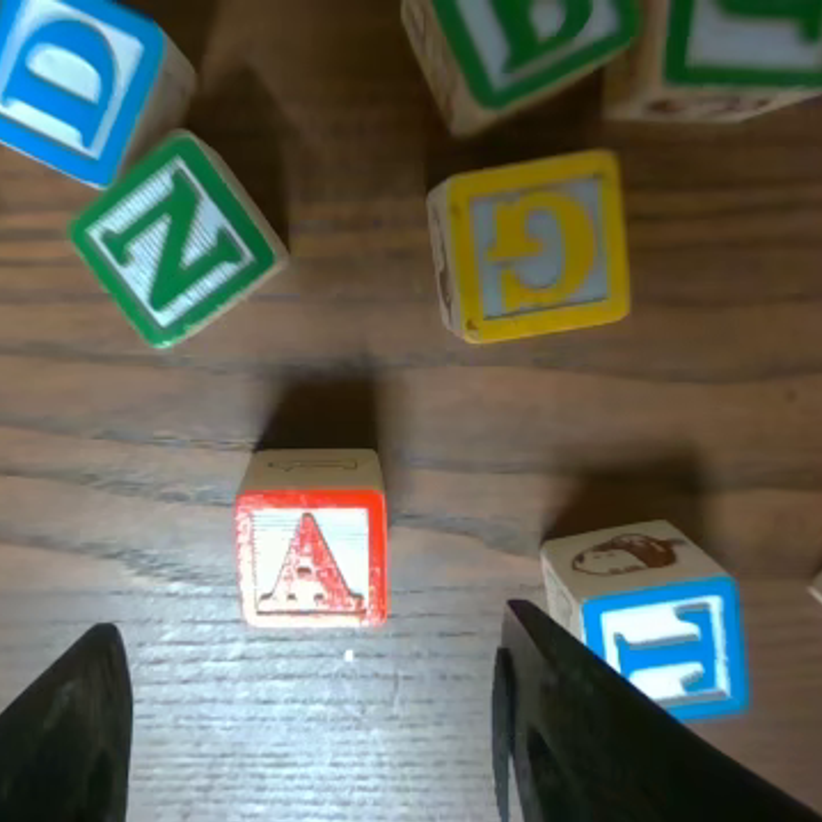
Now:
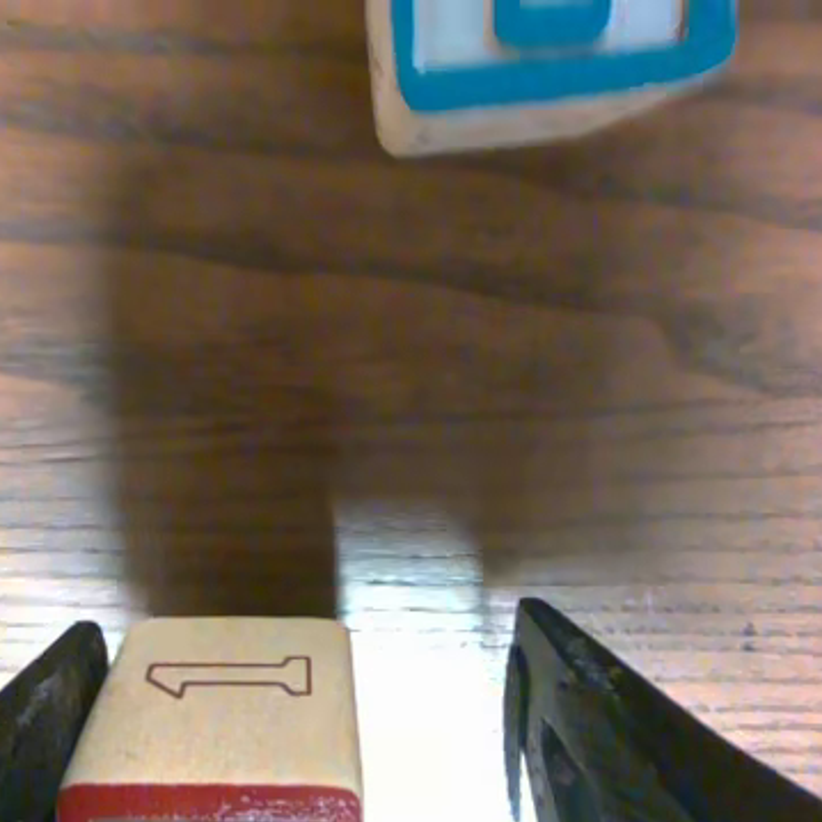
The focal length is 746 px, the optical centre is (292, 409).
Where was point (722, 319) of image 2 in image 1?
out of view
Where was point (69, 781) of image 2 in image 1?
on the gripper
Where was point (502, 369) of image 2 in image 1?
out of view
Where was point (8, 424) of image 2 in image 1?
out of view
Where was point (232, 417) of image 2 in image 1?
out of view
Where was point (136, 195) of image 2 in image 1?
out of view
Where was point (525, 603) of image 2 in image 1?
on the gripper
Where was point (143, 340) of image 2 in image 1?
out of view
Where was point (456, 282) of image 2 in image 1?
out of view
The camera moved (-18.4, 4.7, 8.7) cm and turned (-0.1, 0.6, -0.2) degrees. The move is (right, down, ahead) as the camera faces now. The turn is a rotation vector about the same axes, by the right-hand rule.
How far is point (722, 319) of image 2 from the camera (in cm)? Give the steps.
Match in image 1: out of view, so can't triangulate
Depth by eye ≈ 9.8 cm
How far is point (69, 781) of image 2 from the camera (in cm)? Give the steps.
Match in image 1: it moves with the camera, so can't triangulate
Depth by eye ≈ 7.2 cm
